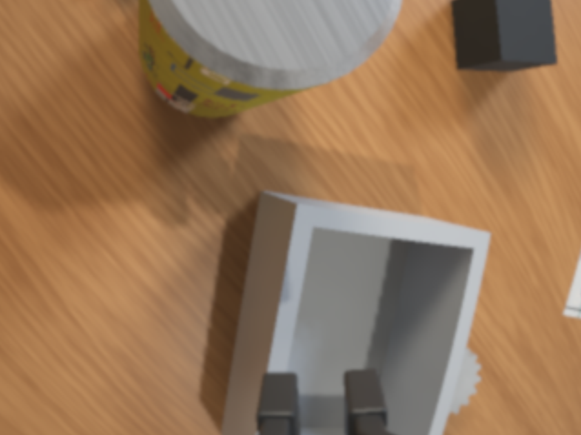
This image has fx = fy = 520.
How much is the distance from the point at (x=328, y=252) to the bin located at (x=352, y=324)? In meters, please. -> 0.04 m
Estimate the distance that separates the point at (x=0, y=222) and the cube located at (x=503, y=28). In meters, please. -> 0.25 m
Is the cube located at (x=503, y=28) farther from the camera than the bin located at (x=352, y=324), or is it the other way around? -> the bin
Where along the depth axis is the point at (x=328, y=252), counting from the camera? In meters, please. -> 0.25 m
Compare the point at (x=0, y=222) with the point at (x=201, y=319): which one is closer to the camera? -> the point at (x=0, y=222)
